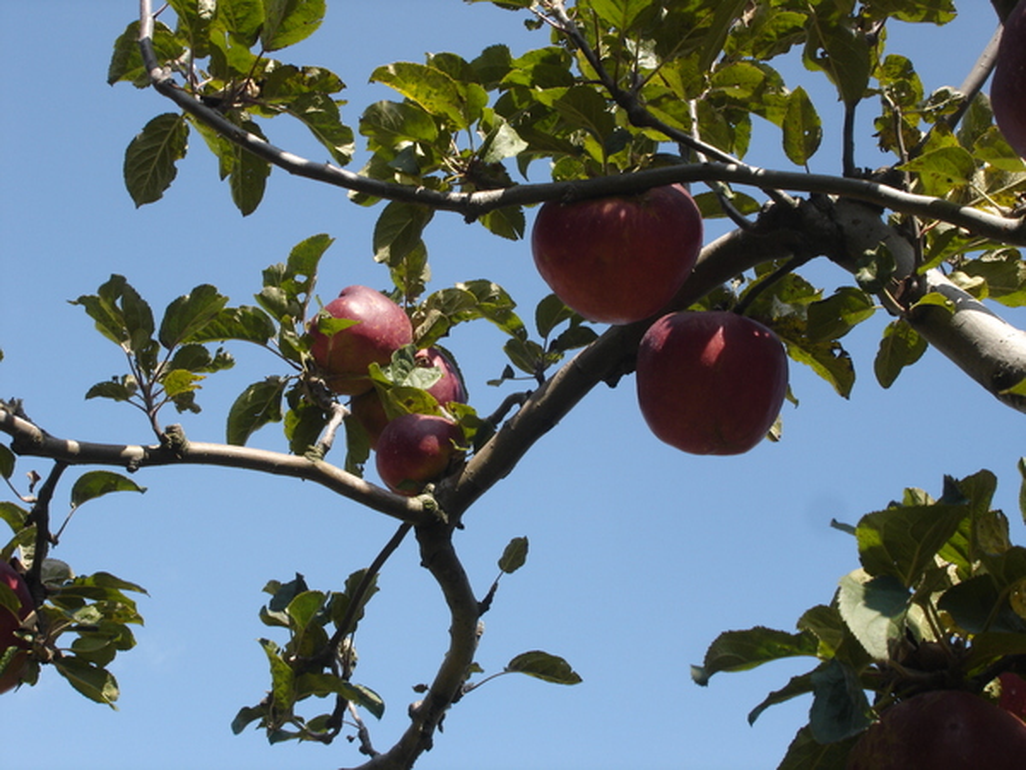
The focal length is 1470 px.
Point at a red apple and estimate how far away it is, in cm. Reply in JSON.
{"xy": [618, 252], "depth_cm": 70.9}
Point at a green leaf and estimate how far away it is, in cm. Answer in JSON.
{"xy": [751, 651], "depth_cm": 61.0}
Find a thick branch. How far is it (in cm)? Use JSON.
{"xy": [626, 339], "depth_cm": 78.1}
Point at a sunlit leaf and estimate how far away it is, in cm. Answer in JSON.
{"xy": [544, 668], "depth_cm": 85.7}
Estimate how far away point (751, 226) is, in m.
0.707
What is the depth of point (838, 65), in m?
0.674
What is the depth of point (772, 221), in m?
0.703
